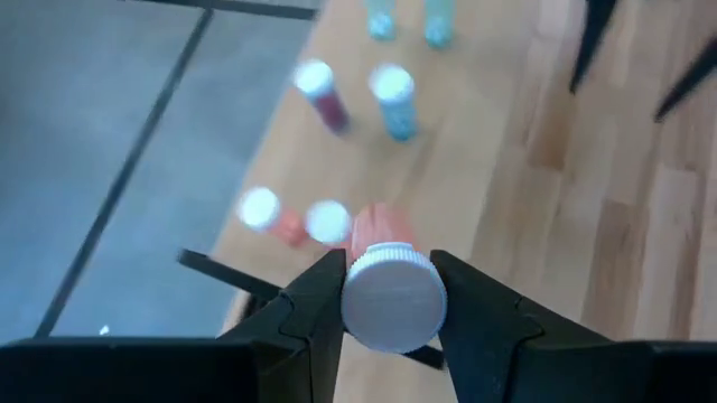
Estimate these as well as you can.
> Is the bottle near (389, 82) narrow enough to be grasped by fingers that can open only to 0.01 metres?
no
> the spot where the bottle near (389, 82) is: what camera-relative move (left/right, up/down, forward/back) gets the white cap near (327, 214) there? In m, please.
right by 0.039 metres; up by 0.086 metres; forward by 0.018 metres
